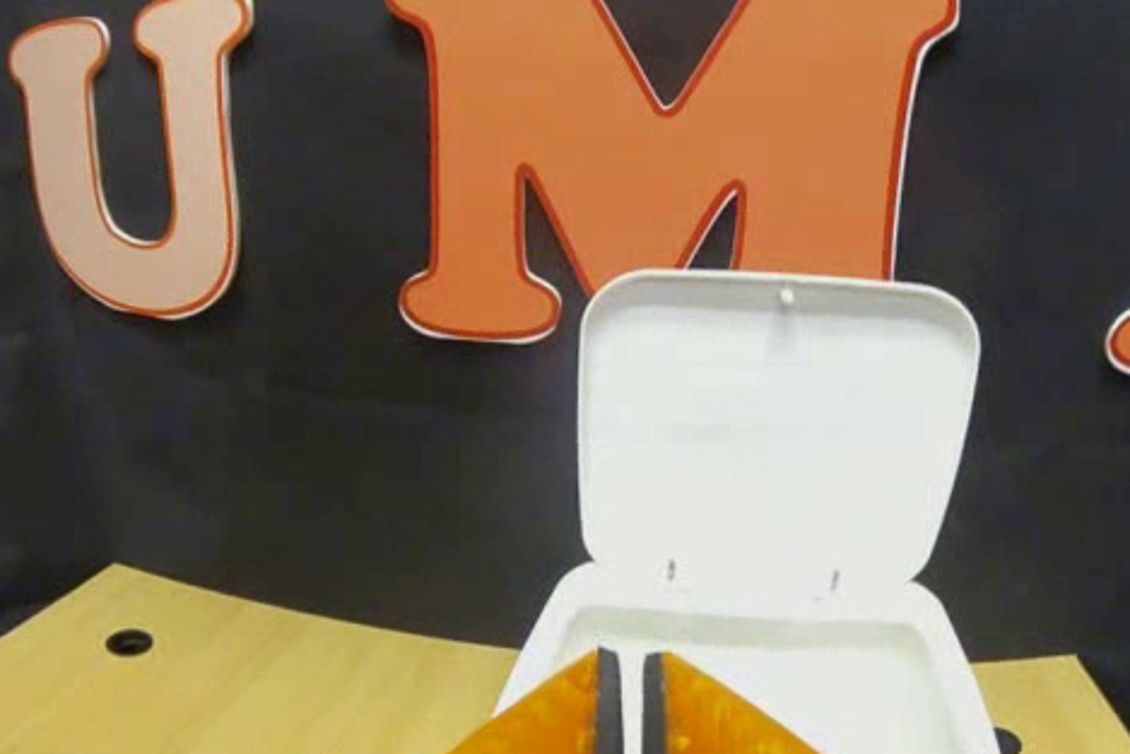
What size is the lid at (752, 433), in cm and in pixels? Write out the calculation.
True size: about 18.4 cm
Edge pixels: (579, 425), (962, 444)
Apparent size = sqrt((962 - 579)^2 + (444 - 425)^2) = 383 px
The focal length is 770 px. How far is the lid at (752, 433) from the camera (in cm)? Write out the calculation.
Depth = focal length * true size / apparent size = 770 * 18.4 / 383 = 37.0 cm
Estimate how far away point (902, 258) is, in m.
0.462
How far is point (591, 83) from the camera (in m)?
0.437
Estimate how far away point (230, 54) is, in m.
0.468
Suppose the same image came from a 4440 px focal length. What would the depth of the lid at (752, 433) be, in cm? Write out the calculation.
Depth = focal length * true size / apparent size = 4440 * 18.4 / 383 = 213.3 cm
